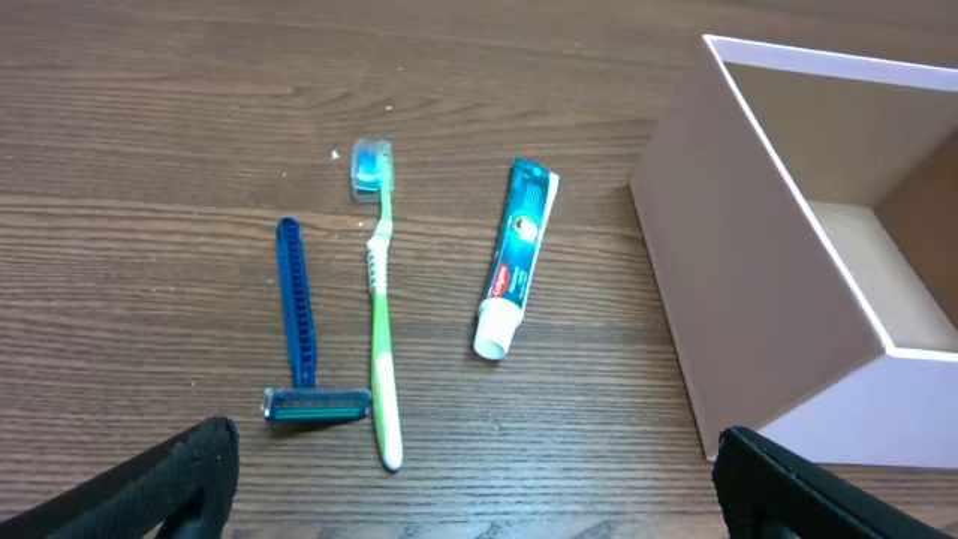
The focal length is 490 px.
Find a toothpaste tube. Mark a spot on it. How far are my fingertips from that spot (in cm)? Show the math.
Where the fingertips would meet: pixel (476, 443), depth ≈ 9.5 cm
Toothpaste tube: pixel (533, 187), depth ≈ 29.3 cm
Ahead = object depth − fingertip depth = 29.3 − 9.5 = 19.8 cm
Right of the fingertips ≈ 3.2 cm
Down from the fingertips ≈ -8.4 cm
Straight-line distance = √(ahead² + right² + down²) = √(19.8² + 3.2² + (-8.4)²) = 21.7 cm
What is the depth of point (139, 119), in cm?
29.8
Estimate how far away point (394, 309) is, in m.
0.242
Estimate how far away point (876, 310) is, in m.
0.288
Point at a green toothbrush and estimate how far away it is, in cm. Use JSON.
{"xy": [370, 150], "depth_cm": 28.8}
